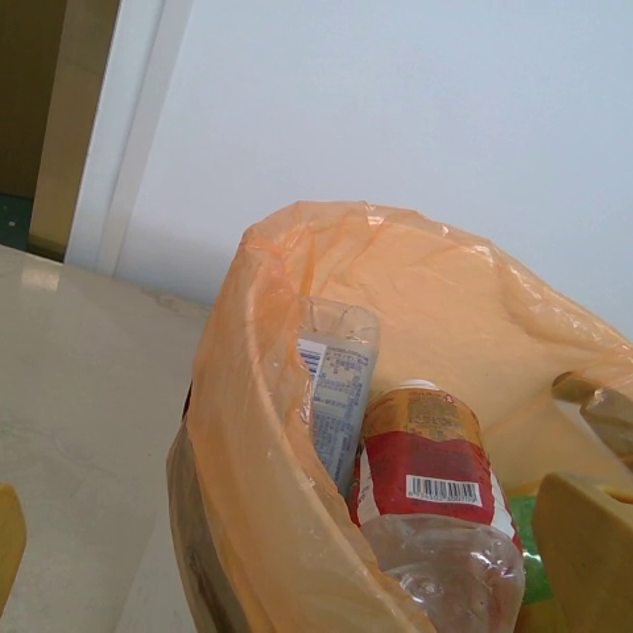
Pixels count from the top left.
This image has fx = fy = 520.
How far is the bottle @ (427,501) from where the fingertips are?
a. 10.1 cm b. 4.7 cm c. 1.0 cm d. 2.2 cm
a
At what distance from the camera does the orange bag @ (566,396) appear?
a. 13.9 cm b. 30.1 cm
b
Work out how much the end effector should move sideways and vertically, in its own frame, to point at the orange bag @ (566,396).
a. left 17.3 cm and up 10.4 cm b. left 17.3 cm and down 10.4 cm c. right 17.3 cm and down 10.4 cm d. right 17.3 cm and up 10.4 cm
c
